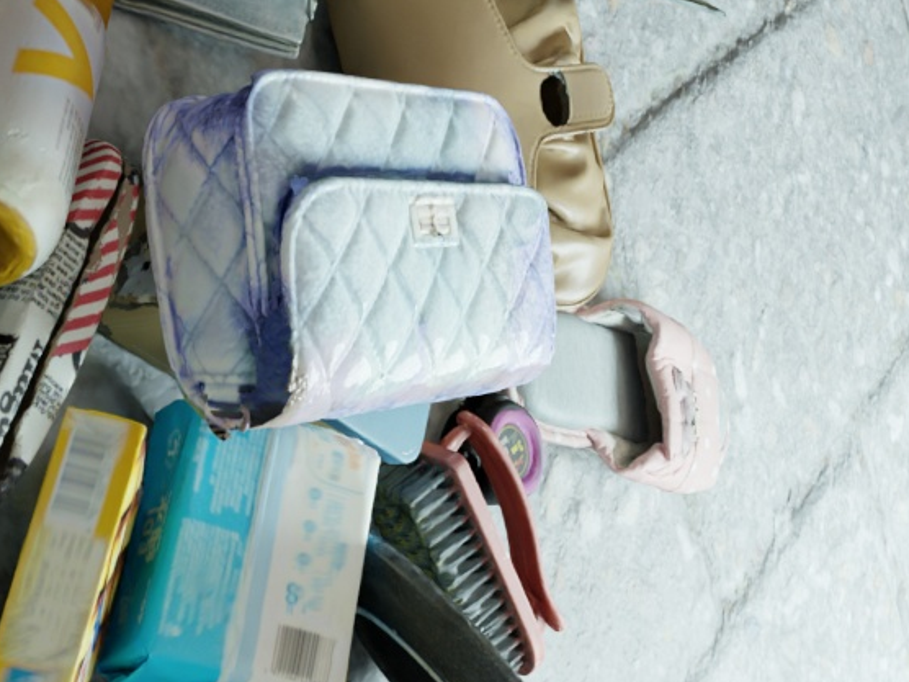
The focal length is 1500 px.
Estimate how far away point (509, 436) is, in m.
0.78
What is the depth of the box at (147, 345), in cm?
67.1
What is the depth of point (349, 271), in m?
0.57
